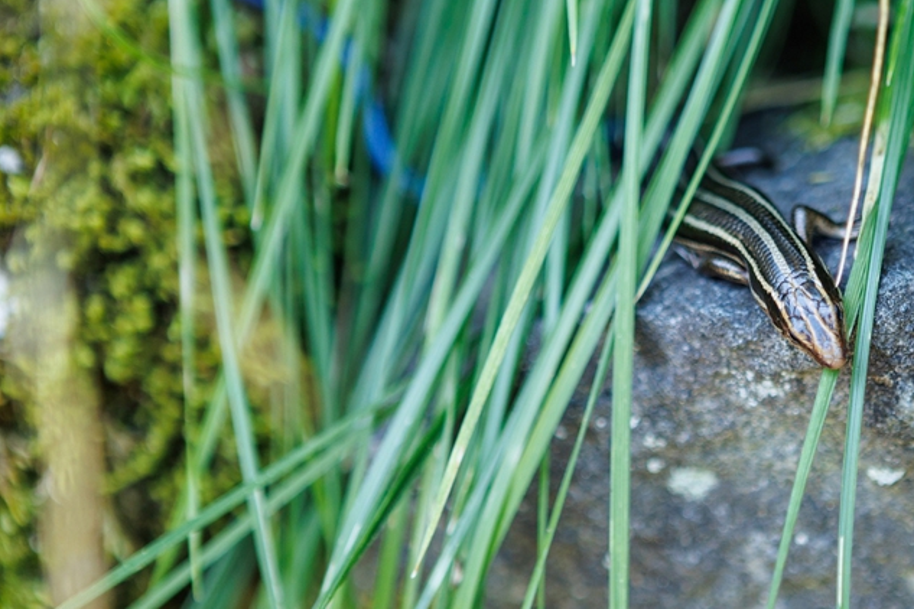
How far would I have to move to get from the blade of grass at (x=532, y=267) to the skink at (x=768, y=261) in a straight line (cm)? approx. 4.3 cm
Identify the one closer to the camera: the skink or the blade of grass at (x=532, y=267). the blade of grass
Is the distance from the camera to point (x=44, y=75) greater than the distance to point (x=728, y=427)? yes
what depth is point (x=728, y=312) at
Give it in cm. approx. 19.0 cm
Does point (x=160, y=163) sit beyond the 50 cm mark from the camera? no
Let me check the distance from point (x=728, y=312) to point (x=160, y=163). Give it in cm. approx. 10.9 cm
